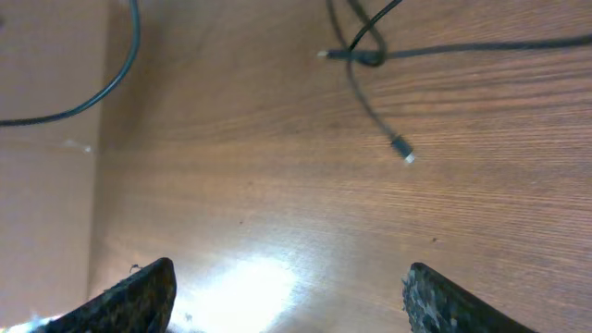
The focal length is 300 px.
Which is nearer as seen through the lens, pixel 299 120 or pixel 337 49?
pixel 337 49

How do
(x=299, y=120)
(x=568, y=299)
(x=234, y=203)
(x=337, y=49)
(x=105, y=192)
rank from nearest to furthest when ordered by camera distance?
(x=568, y=299)
(x=337, y=49)
(x=299, y=120)
(x=234, y=203)
(x=105, y=192)

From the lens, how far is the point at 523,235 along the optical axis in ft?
0.701

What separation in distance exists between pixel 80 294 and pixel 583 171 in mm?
984

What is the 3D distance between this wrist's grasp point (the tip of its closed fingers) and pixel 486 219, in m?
0.200

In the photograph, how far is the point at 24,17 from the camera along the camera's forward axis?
0.684m

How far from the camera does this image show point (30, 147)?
2.267ft

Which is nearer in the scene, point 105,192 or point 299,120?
point 299,120

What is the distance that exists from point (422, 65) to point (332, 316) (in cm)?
26.0

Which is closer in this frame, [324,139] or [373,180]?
[373,180]

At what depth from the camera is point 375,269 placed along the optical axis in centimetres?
28.2

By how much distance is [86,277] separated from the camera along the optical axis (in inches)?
30.32

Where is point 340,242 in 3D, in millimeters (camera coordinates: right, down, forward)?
(49, 79, 307)

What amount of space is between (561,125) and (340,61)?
19.8 cm

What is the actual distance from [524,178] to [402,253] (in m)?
0.111

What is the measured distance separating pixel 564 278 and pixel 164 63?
64.6cm

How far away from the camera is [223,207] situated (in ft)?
1.422

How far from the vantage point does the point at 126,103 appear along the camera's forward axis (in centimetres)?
69.5

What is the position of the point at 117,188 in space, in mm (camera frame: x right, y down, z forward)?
(-407, 53, 689)

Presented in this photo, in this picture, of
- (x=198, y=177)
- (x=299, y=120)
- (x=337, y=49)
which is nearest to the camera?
(x=337, y=49)

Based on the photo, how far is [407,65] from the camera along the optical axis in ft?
0.913

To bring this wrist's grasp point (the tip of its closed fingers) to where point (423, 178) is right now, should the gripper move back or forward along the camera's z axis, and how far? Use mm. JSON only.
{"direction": "forward", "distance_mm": 166}

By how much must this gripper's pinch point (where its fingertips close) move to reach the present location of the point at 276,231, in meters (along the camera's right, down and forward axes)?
(-0.021, 0.046, 0.270)

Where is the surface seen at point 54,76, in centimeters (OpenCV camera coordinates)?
(-58.5, -21.8, 72.7)

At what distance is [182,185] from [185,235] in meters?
0.083

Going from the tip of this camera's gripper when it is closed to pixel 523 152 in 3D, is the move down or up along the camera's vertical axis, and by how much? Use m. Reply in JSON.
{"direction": "up", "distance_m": 0.044}

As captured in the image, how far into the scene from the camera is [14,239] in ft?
2.188
